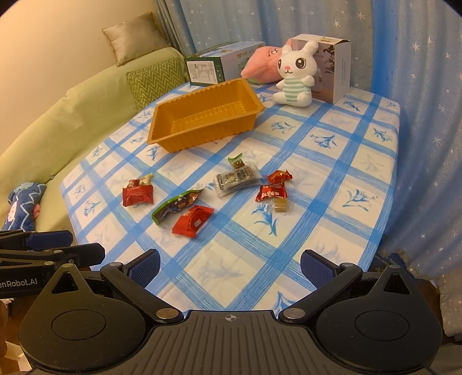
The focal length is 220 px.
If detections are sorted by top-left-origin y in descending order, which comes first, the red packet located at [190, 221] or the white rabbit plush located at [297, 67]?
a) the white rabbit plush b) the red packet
b
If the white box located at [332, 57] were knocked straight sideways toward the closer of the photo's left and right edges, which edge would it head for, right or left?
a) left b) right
b
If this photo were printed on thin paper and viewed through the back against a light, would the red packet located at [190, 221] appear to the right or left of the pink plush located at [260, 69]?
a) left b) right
b
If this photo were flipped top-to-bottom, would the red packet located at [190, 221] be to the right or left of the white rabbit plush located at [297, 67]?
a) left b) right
a
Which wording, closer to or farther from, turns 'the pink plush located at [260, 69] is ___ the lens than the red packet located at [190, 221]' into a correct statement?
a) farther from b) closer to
a
